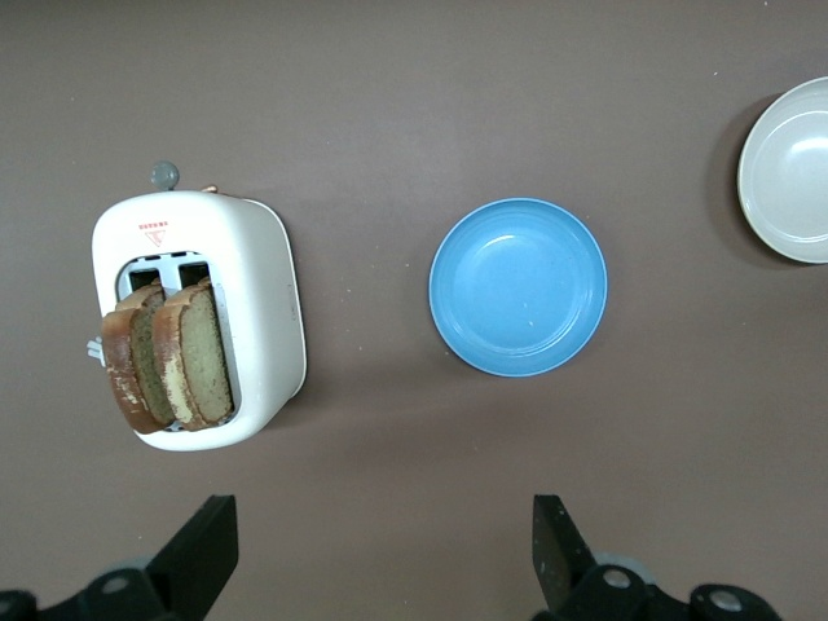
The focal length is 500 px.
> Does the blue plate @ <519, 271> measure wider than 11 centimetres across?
Yes
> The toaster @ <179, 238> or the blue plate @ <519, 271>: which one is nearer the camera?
The toaster
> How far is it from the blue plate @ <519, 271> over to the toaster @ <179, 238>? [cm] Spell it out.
Thirty-five centimetres
